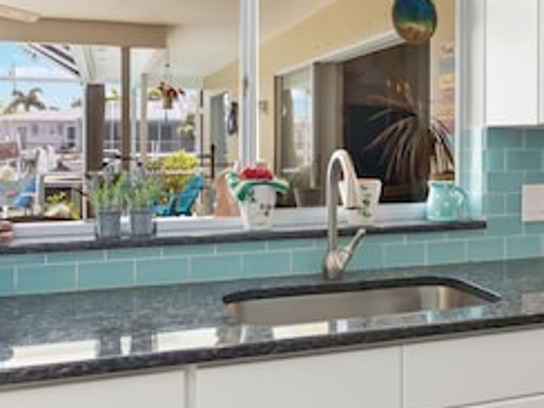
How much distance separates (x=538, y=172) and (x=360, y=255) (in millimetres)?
716

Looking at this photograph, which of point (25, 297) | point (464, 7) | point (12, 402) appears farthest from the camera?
point (464, 7)

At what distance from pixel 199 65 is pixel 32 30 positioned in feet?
1.58

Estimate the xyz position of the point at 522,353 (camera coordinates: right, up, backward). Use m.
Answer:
(0.61, -0.36, -1.67)

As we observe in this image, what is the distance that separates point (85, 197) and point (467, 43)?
1.36m

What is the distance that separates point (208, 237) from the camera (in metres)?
2.13

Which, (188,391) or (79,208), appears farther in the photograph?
(79,208)

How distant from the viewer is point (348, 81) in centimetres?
246

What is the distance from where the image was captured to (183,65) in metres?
2.26

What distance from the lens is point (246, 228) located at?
2.22 meters

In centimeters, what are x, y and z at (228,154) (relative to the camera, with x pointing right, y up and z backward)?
(-13, 16, -230)

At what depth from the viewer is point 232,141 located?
2290 mm

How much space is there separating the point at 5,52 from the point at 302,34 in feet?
2.93

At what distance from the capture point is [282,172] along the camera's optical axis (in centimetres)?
236

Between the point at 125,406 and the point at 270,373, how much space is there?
0.29 m

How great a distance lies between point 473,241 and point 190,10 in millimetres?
1192

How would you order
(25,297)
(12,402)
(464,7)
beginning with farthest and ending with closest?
(464,7)
(25,297)
(12,402)

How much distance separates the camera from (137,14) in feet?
7.25

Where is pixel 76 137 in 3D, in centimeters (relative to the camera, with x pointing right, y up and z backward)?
(-57, 20, -220)

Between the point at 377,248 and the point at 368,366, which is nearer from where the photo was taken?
the point at 368,366

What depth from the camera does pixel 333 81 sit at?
2.43m

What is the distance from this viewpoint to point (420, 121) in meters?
2.49
